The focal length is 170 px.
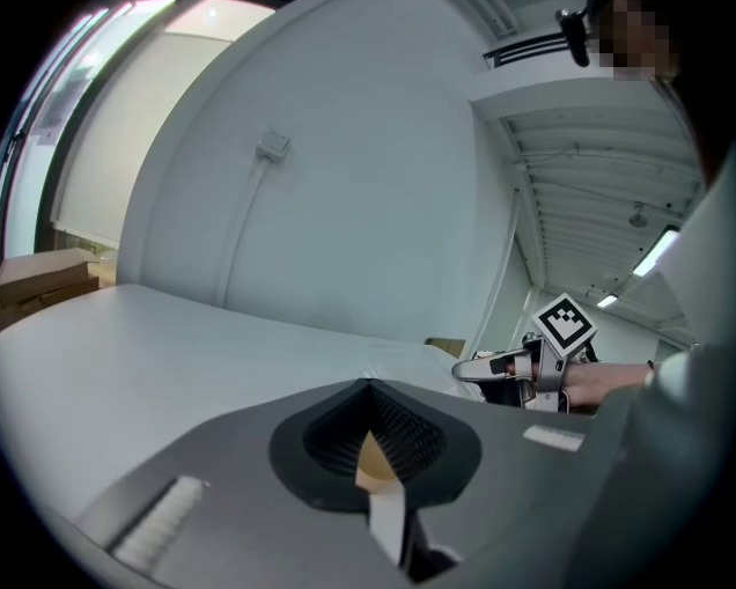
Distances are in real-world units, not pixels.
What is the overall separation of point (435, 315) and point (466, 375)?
87.3cm

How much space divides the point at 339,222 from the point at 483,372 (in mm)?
587

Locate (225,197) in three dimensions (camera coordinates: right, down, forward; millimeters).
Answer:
(-409, -278, 378)

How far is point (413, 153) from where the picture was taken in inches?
25.94

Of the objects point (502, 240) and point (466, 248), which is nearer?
point (466, 248)

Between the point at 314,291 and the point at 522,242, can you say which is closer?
the point at 314,291

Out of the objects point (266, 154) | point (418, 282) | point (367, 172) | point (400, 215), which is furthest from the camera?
point (418, 282)

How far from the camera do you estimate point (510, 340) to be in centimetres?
359.4

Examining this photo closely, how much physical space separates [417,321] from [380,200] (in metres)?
0.65

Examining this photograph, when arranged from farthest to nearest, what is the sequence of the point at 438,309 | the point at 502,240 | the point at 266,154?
the point at 502,240
the point at 438,309
the point at 266,154

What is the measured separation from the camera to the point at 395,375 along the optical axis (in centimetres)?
43.6

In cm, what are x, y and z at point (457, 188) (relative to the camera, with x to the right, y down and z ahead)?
(53.0, -63.0, 87.1)

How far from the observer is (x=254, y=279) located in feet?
1.61

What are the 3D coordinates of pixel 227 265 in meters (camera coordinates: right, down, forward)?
(-0.418, -0.086, 0.435)

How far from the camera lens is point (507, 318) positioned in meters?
2.76

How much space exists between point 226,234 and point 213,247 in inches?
2.08

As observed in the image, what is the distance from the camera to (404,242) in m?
0.76

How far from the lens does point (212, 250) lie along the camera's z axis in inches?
15.71

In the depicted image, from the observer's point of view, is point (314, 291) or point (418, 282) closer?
point (314, 291)

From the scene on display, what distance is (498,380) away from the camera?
183 mm

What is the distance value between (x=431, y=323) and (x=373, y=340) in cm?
56.3

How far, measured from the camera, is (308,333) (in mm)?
491

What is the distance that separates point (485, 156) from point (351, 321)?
1.54m
